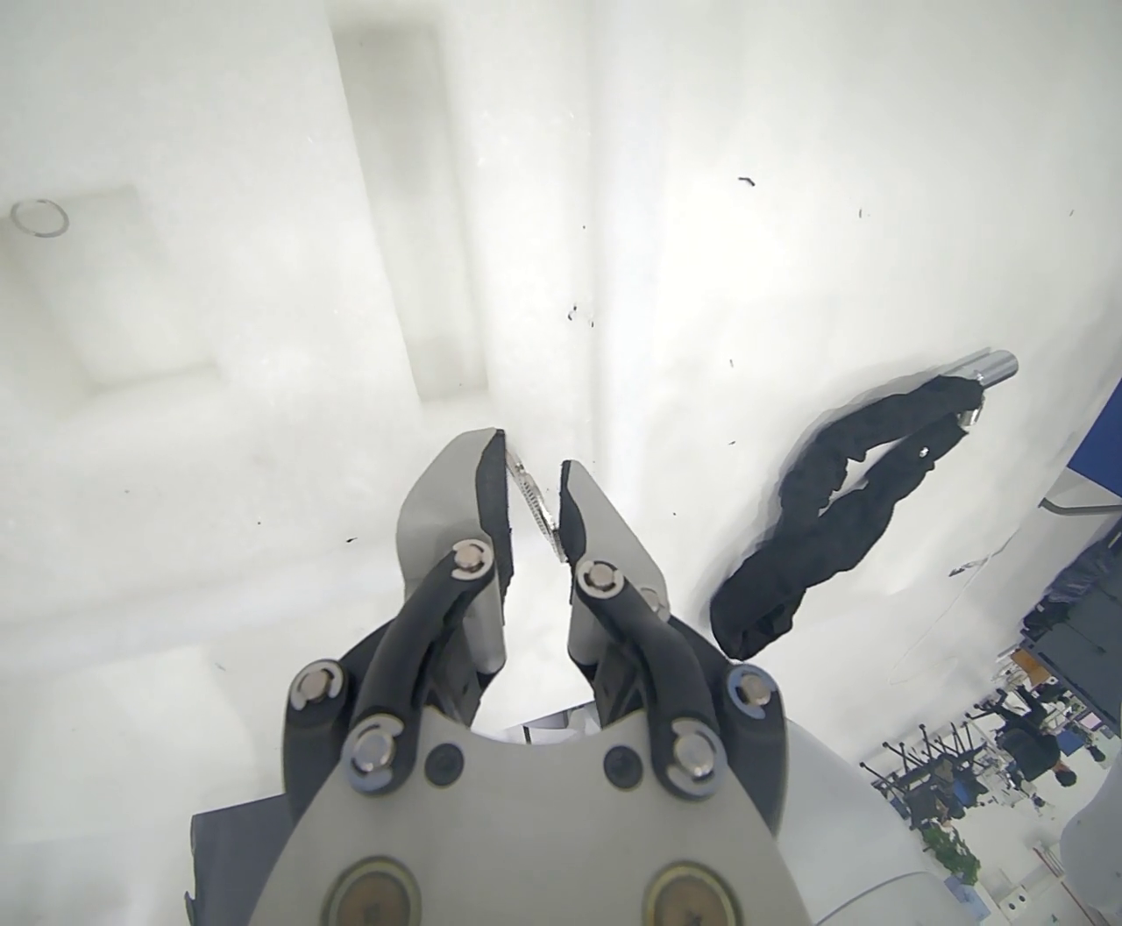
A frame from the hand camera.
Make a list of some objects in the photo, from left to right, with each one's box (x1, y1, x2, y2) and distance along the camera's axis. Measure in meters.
- metal ring: [667, 718, 728, 798]; 0.055 m
- metal ring: [727, 664, 778, 720]; 0.074 m

